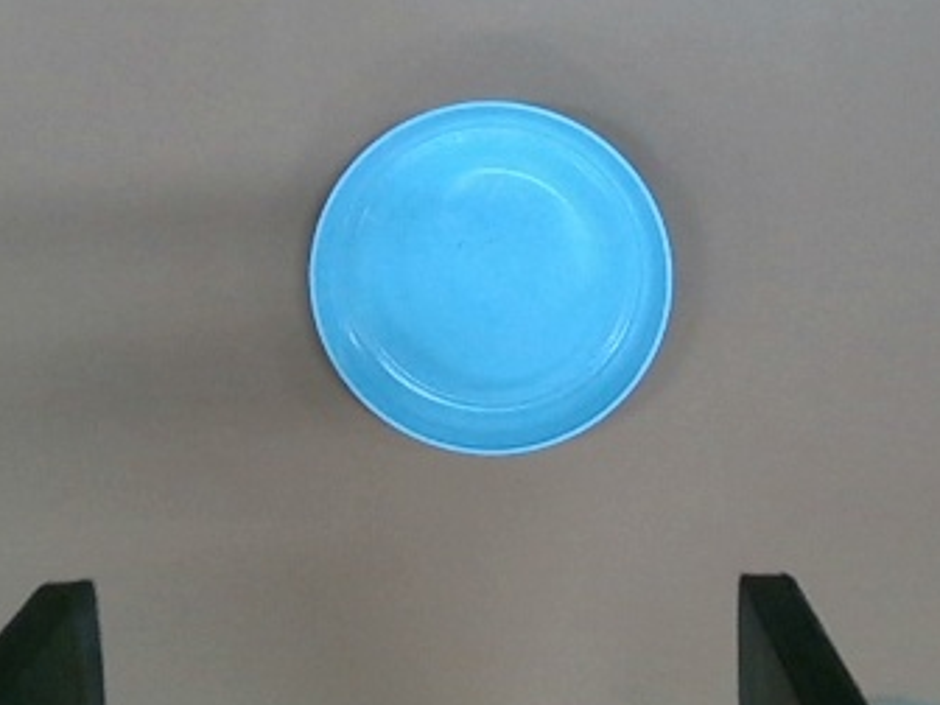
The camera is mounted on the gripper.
To reach the blue plate seen at [493, 247], the hand has to go right.
Along where the gripper points, the separation between its tips and the blue plate seen at [493, 247] is 447 mm.
